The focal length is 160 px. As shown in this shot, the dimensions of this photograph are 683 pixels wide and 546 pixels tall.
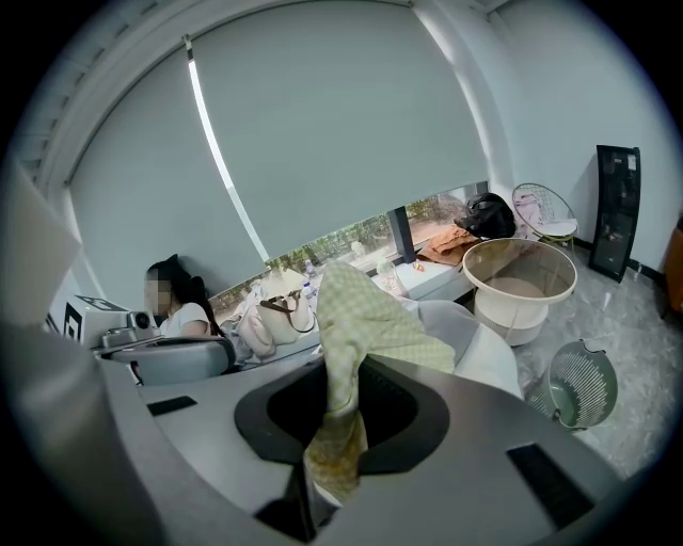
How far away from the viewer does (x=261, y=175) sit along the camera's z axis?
684mm

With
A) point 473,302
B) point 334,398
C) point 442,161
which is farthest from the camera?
point 473,302

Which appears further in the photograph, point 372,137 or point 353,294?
point 372,137

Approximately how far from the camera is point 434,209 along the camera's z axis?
1244 millimetres

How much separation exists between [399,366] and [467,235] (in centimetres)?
116.9

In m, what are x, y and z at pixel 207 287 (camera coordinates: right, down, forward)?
(-0.849, 0.074, 0.821)

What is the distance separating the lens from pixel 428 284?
0.874m

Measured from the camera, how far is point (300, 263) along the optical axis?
1.318 meters

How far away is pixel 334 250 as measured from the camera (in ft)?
4.404

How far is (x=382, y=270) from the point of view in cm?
84.9

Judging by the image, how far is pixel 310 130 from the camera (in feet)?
2.111

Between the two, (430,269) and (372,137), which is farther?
(430,269)

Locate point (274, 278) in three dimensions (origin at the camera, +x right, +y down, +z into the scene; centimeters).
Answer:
(-58.1, 2.9, 128.0)

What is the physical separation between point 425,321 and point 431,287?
0.324m

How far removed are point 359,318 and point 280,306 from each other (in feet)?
2.708

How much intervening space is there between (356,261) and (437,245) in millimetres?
628

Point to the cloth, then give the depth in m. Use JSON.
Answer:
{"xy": [365, 320], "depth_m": 0.104}

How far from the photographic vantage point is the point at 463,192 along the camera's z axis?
47.62 inches
